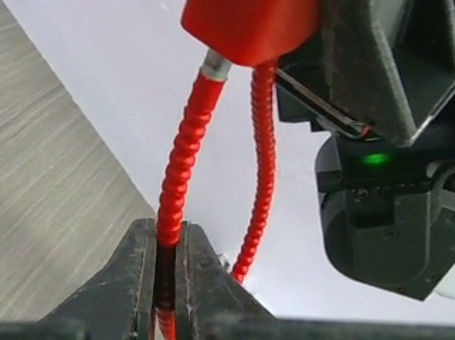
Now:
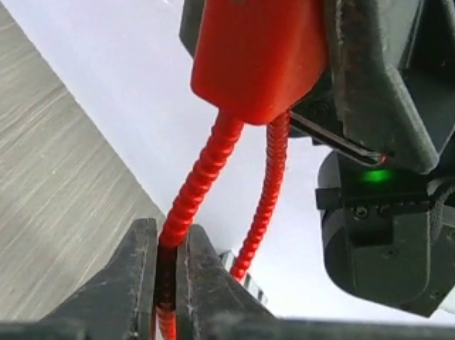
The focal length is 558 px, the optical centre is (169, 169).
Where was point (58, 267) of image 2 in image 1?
[54, 258]
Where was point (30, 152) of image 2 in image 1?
[29, 146]
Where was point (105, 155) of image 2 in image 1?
[101, 154]
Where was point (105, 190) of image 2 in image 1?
[101, 188]
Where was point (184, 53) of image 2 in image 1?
[181, 57]
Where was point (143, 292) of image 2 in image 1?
on the gripper
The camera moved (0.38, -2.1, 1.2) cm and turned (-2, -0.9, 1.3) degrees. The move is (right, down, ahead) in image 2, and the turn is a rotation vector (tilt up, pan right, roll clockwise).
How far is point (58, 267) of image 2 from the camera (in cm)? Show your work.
Match in image 1: (54, 258)
Lens distortion: small
Corrected for the turn = (54, 258) rotated by (2, 0.9, -1.3) degrees = (65, 240)
Parallax in y = 240 − 267 = -27 px
Pixels from centre = 240 − 169 = 71 px
Depth = (focal length × move down − pixels from centre × move ahead) ÷ parallax = (558 × (-2.1) − 71 × 1.2) ÷ (-27) = (-1171.8 − 85.2) ÷ (-27) = -1257 ÷ (-27) = 46.6 cm
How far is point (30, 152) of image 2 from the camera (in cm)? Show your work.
Match in image 1: (29, 146)
Lens distortion: small
Corrected for the turn = (29, 146) rotated by (2, 0.9, -1.3) degrees = (37, 130)
Parallax in y = 130 − 152 = -22 px
Pixels from centre = 130 − 169 = -39 px
Depth = (focal length × move down − pixels from centre × move ahead) ÷ parallax = (558 × (-2.1) − (-39) × 1.2) ÷ (-22) = (-1171.8 − (-46.8)) ÷ (-22) = -1125 ÷ (-22) = 51.1 cm
